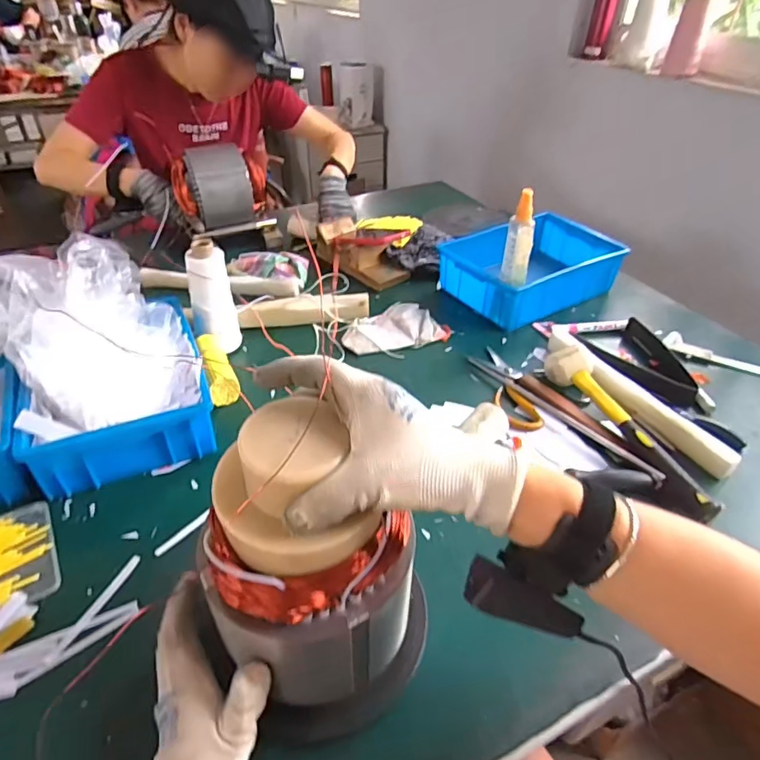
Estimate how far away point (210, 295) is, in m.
0.739
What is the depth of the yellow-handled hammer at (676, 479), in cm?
64.0
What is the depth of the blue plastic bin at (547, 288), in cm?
94.0
